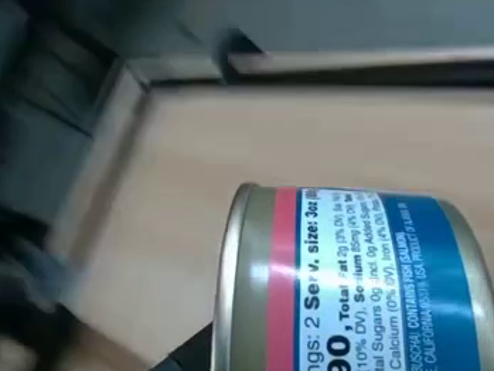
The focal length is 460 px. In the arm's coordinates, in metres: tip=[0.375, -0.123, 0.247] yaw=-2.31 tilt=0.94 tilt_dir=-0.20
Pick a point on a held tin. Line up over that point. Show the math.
Held tin: pixel (360, 337)
Where the gripper would land: (348, 317)
Error right in the picture ≈ 0.021 m
Error up in the picture ≈ -0.012 m
Picture right, in the arm's axes = (cos(yaw), sin(yaw)) = (cos(-2.31), sin(-2.31)) = (-0.674, -0.739)
Picture up, in the arm's axes = (-sin(yaw), cos(yaw)) = (0.739, -0.674)
Move = error right · picture right + error up · picture up = 0.021 · (-0.674, -0.739) + (-0.012) · (0.739, -0.674) = (-0.023, -0.007) m
Goal = tip + move = (0.375, -0.123) + (-0.023, -0.007) = (0.352, -0.130) m
Distance to move = √((-0.023)² + (-0.007)²) = 0.024 m
Lined up before the move (within 0.02 m)? 0.024 ≥ 0.02, so no
